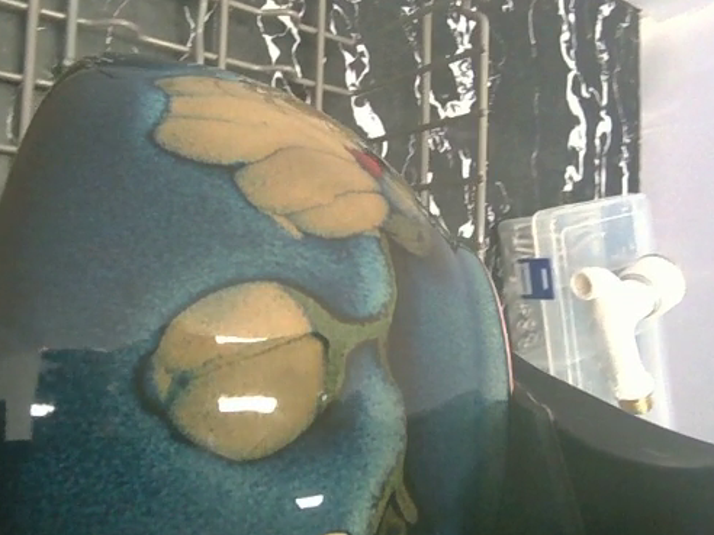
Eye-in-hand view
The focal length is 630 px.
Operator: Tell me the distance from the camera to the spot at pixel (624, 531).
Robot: 6.4 centimeters
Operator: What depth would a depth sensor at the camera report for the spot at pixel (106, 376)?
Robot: 6.3 centimeters
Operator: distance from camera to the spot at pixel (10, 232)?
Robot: 6.7 centimeters
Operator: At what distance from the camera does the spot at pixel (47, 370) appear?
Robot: 6.2 centimeters
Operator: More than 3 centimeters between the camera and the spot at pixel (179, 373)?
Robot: yes
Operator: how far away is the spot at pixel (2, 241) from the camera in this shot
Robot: 6.8 centimeters
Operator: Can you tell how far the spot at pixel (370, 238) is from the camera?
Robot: 8.1 centimeters
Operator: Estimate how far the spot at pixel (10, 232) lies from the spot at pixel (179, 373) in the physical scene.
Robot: 2.5 centimeters
